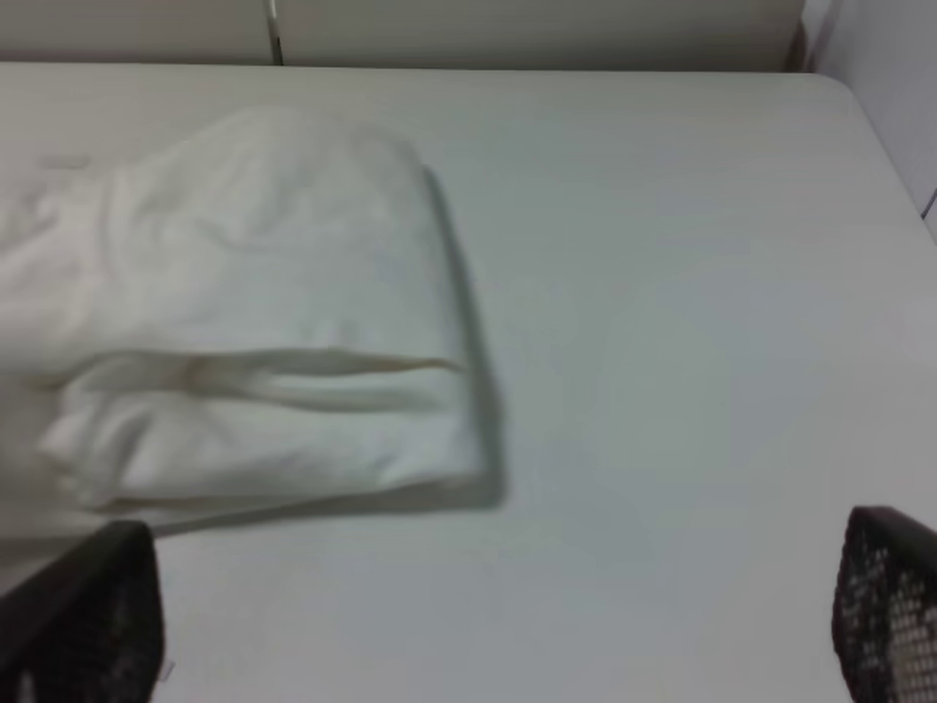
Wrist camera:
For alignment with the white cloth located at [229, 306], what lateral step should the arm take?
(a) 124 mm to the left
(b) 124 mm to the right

a

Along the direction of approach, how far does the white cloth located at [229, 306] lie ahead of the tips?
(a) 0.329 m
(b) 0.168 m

a

